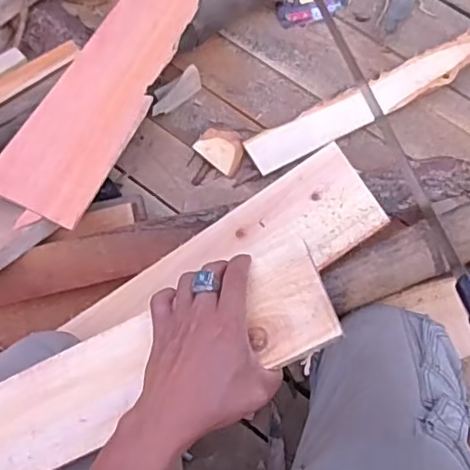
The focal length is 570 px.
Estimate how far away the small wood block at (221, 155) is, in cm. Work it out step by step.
Edge pixels: (200, 135), (238, 168)
Real span ≈ 7.5 cm
Apparent span = √((238 - 200)² + (168 - 135)²) = 50 px
Depth = focal length · real span / apparent span = 570 · 7.5 / 50 = 85.5 cm
